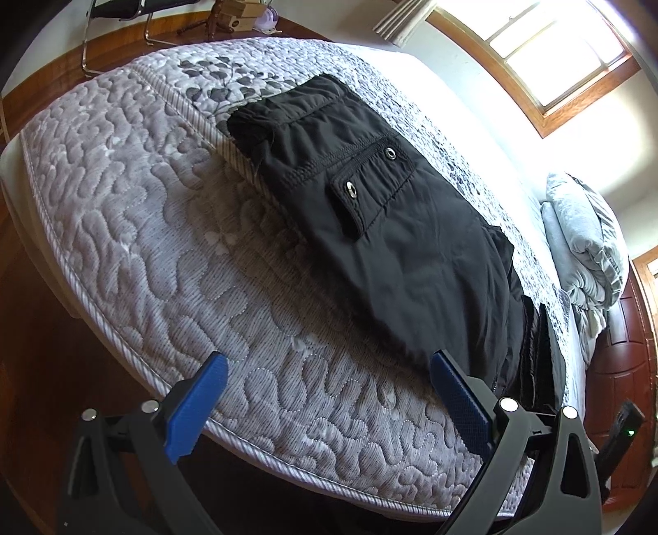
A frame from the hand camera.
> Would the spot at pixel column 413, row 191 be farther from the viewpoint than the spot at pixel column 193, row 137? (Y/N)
Y
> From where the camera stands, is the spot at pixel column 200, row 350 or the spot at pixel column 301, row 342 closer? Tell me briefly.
Looks like the spot at pixel column 200, row 350.
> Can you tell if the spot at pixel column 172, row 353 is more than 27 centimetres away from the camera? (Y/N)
N
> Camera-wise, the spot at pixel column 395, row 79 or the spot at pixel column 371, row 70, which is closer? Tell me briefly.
Going with the spot at pixel column 371, row 70.
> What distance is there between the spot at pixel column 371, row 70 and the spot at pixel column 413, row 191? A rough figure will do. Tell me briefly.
About 59 centimetres apart.
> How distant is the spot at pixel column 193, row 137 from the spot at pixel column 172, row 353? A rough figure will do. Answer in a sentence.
The distance is about 17 centimetres.
